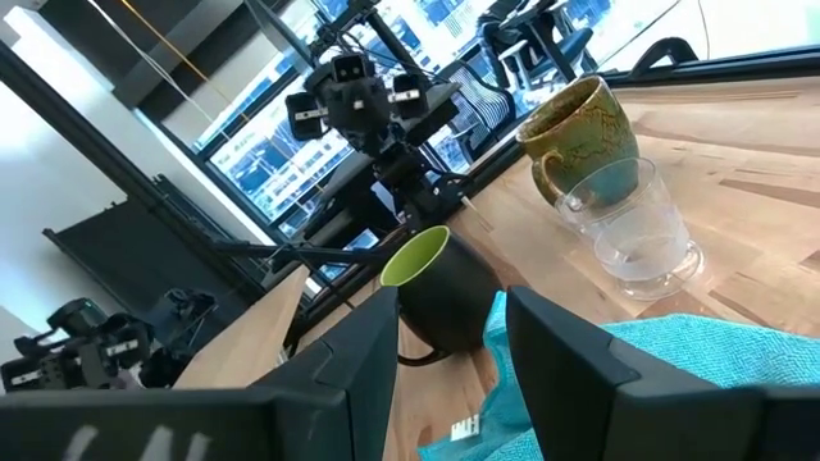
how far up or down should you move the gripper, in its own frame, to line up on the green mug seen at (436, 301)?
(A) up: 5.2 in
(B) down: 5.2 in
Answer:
(B) down: 5.2 in
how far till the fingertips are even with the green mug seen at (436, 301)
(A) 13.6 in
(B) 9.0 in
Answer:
(B) 9.0 in
